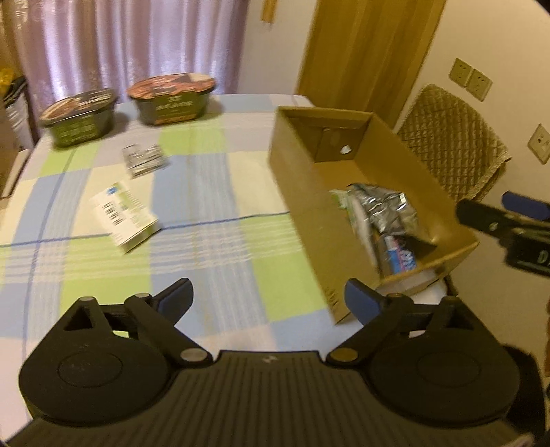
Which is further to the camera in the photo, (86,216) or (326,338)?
(86,216)

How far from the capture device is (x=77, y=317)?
70 mm

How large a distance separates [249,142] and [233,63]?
1.113m

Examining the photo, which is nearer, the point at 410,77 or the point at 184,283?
the point at 184,283

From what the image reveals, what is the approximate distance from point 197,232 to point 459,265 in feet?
2.978

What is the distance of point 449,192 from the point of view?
27.15 inches

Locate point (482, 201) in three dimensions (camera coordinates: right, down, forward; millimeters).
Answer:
(704, -64, 632)

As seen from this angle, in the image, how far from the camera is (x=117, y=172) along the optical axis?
427mm

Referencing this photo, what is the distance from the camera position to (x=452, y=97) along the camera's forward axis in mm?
627

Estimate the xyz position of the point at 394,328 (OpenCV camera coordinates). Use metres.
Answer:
(0.041, 0.035, 0.072)

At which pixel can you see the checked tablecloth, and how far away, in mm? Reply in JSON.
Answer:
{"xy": [206, 192], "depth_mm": 432}

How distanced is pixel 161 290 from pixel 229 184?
0.734 feet

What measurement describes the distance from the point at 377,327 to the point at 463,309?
3.8cm

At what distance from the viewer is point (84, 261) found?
0.307 meters

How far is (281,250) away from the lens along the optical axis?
0.383m

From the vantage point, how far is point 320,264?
0.337 meters

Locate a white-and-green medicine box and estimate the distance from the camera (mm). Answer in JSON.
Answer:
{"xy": [123, 215], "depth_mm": 344}

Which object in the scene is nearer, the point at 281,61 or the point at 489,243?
the point at 489,243

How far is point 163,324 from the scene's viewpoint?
0.245 feet
